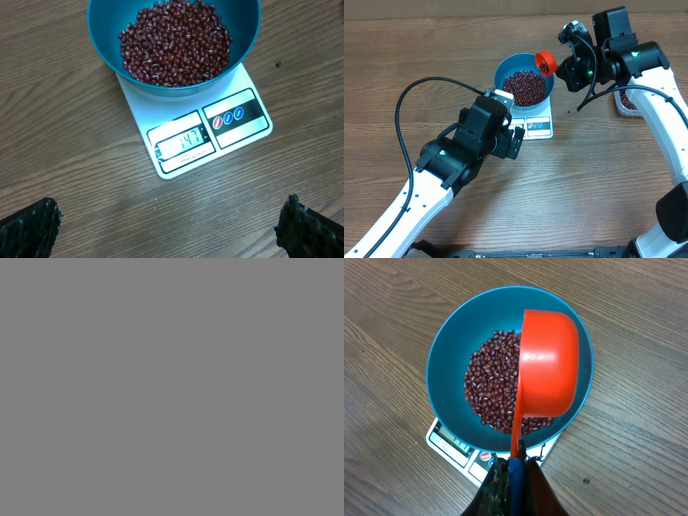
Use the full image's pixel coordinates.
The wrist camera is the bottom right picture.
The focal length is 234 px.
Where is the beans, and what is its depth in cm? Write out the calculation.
Position in the image: (489, 387)
Edges: (486, 423), (493, 330)
Span in pixels = √((493 - 486)² + (423 - 330)²) = 93 px
True span ≈ 11.5 cm
Depth = focal length × true span / span in pixels = 234 × 11.5 / 93 = 28.9 cm
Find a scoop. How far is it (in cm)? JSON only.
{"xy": [545, 366], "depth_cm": 9.4}
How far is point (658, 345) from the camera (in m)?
0.295
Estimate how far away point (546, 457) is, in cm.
29.5
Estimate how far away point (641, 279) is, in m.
0.318
